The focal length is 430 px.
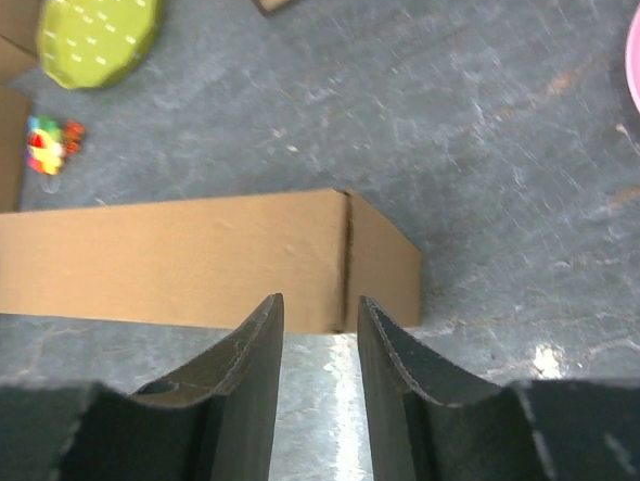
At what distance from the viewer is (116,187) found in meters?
0.489

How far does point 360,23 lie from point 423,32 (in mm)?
64

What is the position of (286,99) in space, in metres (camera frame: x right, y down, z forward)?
(-0.032, -0.139, 0.420)

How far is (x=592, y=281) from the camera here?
0.293 metres

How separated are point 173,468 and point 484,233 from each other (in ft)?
1.036

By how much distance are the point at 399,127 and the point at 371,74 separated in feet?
0.203

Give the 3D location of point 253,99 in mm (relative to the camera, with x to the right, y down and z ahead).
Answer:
(-68, -144, 436)

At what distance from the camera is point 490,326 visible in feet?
1.028

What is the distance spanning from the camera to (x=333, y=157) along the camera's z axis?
1.276 feet

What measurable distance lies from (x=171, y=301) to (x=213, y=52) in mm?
360

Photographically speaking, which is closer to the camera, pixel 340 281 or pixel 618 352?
pixel 340 281

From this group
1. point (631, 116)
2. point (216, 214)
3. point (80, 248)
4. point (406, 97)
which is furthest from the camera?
point (406, 97)

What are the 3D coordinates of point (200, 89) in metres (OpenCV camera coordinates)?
(-0.131, -0.165, 0.467)

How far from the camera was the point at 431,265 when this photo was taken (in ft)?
1.109

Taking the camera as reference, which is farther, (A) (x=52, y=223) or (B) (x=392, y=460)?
(A) (x=52, y=223)

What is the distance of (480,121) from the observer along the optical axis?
344 millimetres

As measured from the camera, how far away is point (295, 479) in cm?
34.8

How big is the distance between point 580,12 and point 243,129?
1.013ft

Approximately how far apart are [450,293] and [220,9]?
0.398 m

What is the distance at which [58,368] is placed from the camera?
0.473 m

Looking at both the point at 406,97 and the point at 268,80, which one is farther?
the point at 268,80

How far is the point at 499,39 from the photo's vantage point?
35.0 centimetres

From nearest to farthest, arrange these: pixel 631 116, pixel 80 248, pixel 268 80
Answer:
pixel 80 248
pixel 631 116
pixel 268 80
